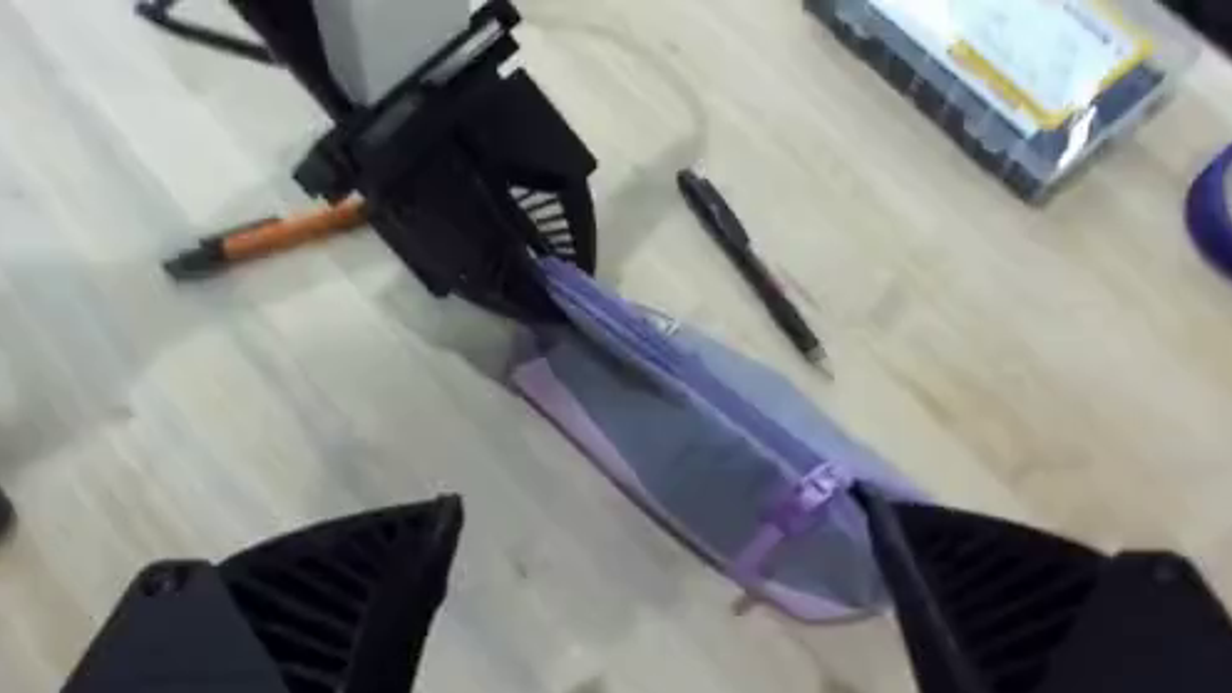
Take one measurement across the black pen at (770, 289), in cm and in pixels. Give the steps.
Real span ~ 13.5 cm
Edges: (684, 173), (828, 366)
Apparent span = sqrt((828 - 684)**2 + (366 - 173)**2) = 241 px
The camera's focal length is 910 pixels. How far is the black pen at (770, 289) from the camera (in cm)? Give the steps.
Distance = focal length * real span / apparent span = 910 * 13.5 / 241 = 51.0 cm
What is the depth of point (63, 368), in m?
0.469
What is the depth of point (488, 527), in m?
0.449
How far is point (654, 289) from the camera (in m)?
0.493
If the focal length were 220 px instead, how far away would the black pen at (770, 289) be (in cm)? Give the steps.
Distance = focal length * real span / apparent span = 220 * 13.5 / 241 = 12.3 cm
